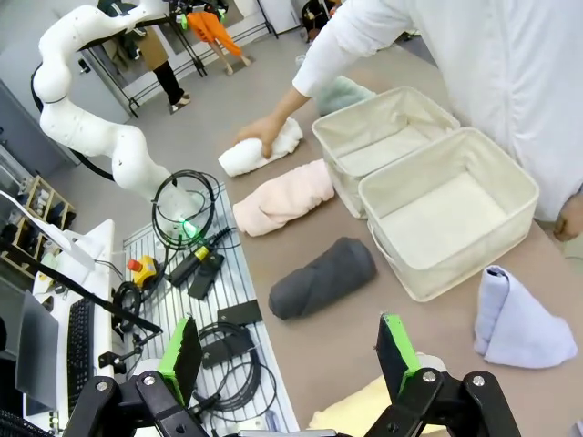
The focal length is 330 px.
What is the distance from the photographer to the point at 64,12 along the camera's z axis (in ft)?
8.22

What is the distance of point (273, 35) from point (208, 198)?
3508 millimetres

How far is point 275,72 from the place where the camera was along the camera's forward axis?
3.07 meters

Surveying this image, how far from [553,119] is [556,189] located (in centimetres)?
15.1

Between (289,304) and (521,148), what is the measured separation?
1.727 feet

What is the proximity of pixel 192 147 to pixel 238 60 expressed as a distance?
1.56m

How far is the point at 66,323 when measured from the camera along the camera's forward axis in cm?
98.4

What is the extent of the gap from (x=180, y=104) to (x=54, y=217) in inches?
73.45

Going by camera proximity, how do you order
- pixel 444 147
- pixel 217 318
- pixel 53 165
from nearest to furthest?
pixel 444 147 → pixel 217 318 → pixel 53 165

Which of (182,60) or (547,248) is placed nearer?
(547,248)

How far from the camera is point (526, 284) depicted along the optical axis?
501 mm

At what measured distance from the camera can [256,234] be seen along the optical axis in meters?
0.77

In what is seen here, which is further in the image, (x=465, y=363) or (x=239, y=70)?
(x=239, y=70)

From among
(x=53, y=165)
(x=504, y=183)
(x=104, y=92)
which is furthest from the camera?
(x=53, y=165)

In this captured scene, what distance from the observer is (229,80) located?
3353 mm

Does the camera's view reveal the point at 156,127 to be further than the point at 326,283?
Yes

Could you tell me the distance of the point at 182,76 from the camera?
12.412ft

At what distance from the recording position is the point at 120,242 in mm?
1219

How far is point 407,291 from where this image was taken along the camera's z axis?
0.59 metres

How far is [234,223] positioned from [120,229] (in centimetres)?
201.7

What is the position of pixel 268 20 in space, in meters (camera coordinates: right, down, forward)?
(-0.287, -2.480, 3.437)

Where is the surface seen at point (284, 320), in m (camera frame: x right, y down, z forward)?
(-0.015, 0.188, 0.644)

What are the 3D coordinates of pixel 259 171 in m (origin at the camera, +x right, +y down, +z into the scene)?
(-0.093, -0.156, 0.925)
